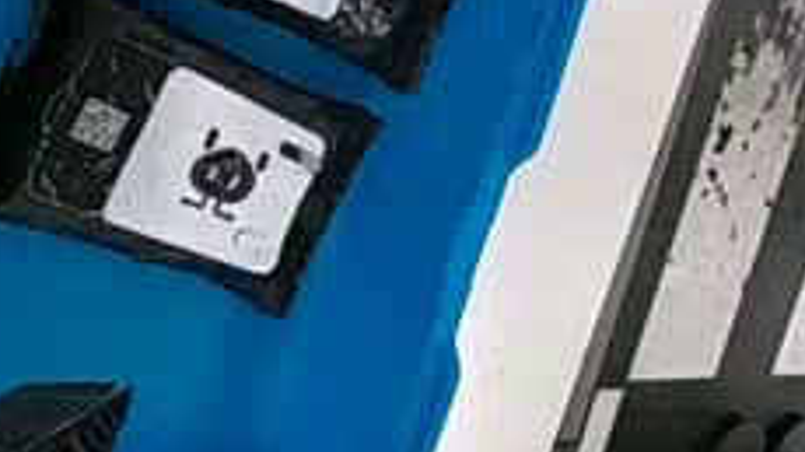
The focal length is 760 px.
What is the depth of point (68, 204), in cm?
22.8
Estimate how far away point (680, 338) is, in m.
1.95
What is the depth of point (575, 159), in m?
0.42
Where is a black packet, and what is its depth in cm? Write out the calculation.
Position in the image: (155, 152)
Endpoints: (1, 79), (335, 205)
Apparent size = √((335 - 1)² + (205 - 79)²) = 357 px
Actual size ≈ 11.9 cm
Distance = focal length · actual size / apparent size = 760 · 11.9 / 357 = 25.3 cm
